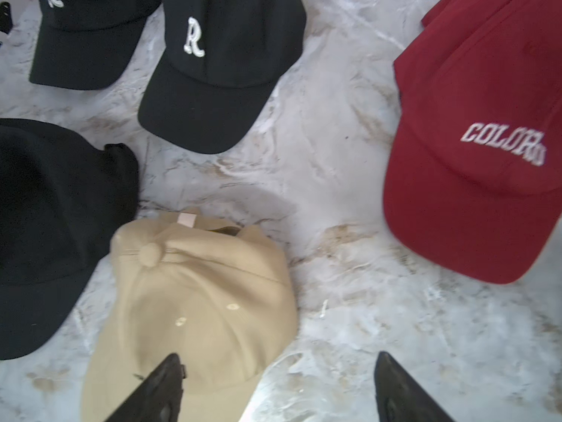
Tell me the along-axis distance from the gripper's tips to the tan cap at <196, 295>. 86 millimetres
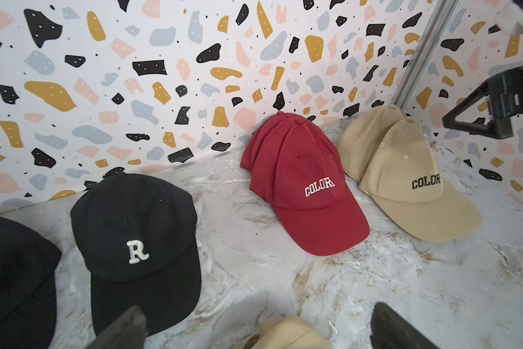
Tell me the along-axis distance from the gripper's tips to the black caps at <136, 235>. 204 millimetres
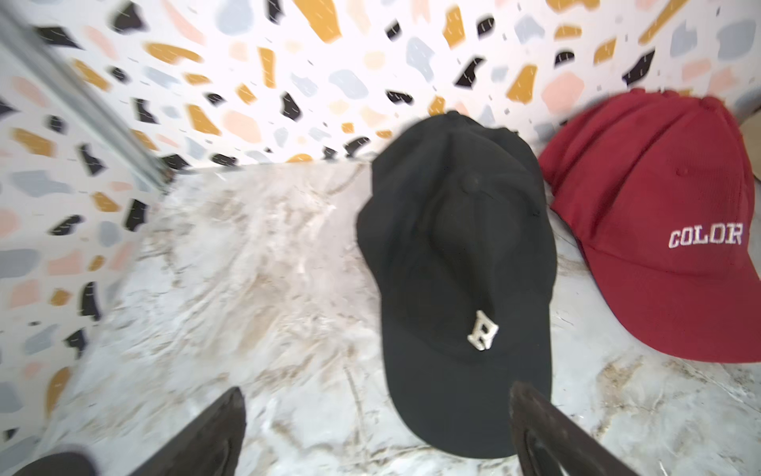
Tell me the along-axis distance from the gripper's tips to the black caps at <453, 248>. 141 millimetres
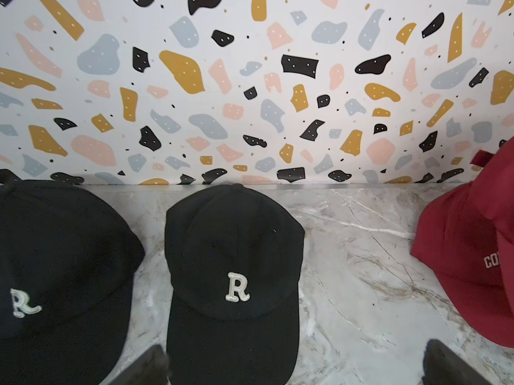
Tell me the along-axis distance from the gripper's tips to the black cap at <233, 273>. 173 millimetres
